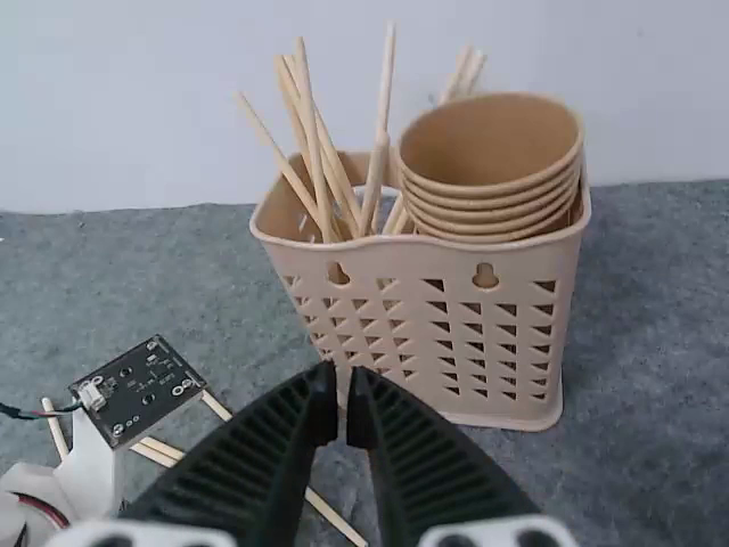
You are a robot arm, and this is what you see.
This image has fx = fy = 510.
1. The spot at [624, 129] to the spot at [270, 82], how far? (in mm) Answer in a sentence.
A straight line from the spot at [624, 129] to the spot at [270, 82] would be 291 mm long.
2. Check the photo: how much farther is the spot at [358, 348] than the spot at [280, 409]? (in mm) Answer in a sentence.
In this image, the spot at [358, 348] is behind the spot at [280, 409] by roughly 176 mm.
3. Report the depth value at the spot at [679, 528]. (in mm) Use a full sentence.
The distance from the camera to the spot at [679, 528] comes out to 255 mm.
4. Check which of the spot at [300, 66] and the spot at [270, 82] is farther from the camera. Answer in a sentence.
Of the spot at [300, 66] and the spot at [270, 82], the more remote from the camera is the spot at [270, 82].
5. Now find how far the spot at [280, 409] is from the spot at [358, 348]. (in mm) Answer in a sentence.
The 3D distance between the spot at [358, 348] and the spot at [280, 409] comes to 176 mm.
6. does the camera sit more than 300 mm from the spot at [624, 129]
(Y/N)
Y
